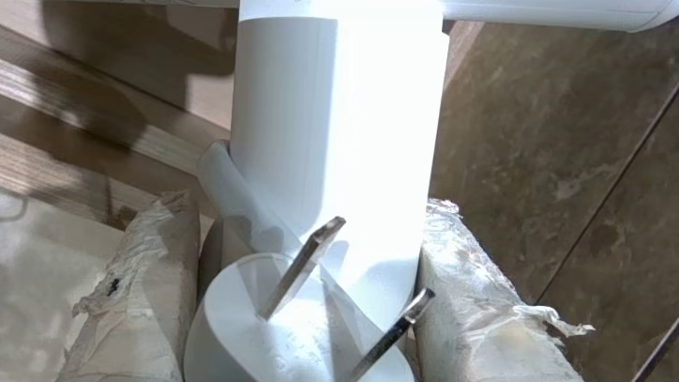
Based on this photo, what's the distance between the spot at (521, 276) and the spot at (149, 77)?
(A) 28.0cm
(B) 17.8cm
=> (A) 28.0cm
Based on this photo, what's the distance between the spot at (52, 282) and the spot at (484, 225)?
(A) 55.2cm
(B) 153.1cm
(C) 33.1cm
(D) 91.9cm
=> (A) 55.2cm
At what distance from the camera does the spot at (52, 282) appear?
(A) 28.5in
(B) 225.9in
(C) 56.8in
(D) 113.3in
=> (A) 28.5in
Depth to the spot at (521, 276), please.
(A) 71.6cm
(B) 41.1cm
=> (B) 41.1cm
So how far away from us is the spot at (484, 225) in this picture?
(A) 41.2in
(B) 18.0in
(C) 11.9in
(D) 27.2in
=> (B) 18.0in
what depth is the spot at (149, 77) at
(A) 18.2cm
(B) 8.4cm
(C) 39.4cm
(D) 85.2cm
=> (C) 39.4cm
